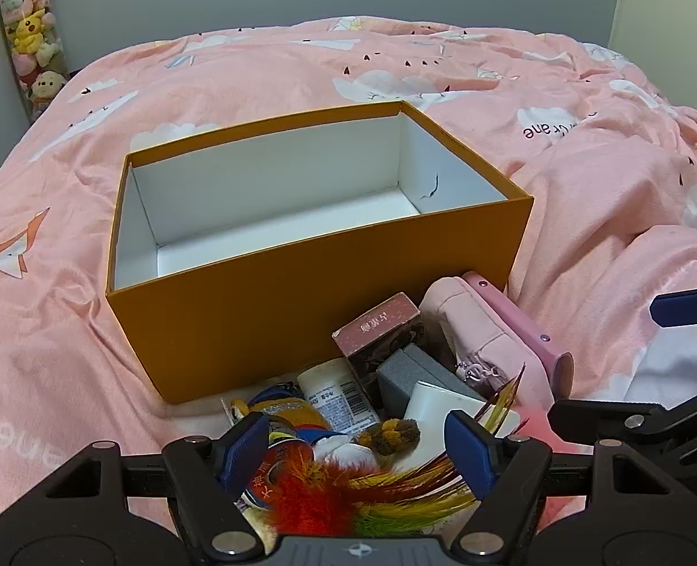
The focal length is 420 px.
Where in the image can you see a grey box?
[414,378]

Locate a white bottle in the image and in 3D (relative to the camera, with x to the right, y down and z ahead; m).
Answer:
[338, 395], at (-0.007, 0.073, 0.268)

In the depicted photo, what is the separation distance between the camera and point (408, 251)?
9.76 inches

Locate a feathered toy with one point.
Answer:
(357, 499)

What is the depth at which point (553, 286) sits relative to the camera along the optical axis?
0.311 meters

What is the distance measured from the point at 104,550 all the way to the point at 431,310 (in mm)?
231

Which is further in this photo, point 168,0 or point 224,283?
point 168,0

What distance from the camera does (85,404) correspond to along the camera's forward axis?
9.70 inches

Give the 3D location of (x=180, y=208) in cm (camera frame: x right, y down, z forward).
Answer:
(-17.1, -7.8, 40.0)

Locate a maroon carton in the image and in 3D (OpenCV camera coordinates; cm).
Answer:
(377,332), at (1.7, 3.0, 24.8)

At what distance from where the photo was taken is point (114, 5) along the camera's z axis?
4.244 feet

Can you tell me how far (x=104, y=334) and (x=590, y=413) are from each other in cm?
35.0

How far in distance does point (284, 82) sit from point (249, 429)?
55.4 centimetres

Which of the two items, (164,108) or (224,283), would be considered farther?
(164,108)

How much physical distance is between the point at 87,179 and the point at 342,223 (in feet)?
1.148

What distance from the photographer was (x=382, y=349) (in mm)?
253

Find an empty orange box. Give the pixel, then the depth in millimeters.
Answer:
[312, 304], 253 millimeters

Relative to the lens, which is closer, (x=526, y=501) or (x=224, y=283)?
(x=526, y=501)

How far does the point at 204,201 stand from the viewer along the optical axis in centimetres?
40.5

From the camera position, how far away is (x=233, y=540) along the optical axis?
57 millimetres

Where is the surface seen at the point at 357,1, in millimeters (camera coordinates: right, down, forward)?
(28, -1166, 1447)

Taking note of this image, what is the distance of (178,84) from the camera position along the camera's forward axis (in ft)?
1.779

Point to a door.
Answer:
(679,16)
